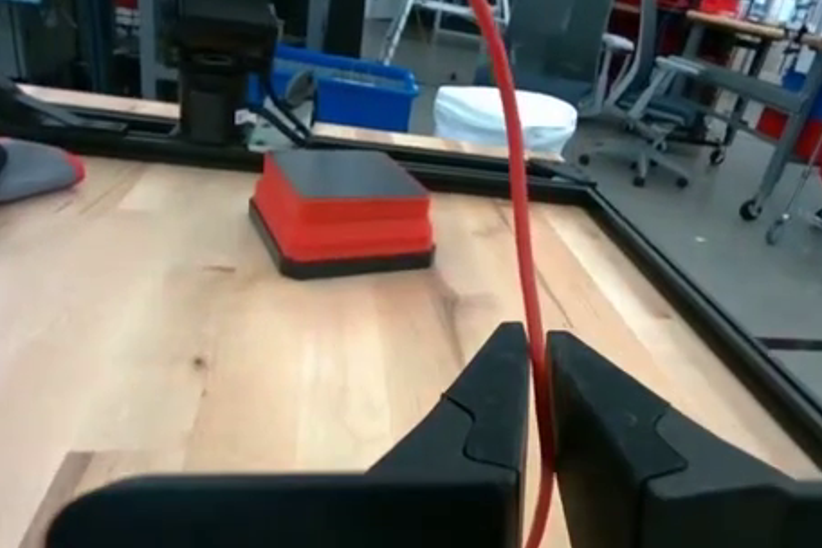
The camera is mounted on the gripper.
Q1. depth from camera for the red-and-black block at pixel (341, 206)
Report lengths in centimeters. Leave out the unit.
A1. 37.8

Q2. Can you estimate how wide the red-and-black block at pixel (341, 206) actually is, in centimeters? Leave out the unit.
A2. 12.9

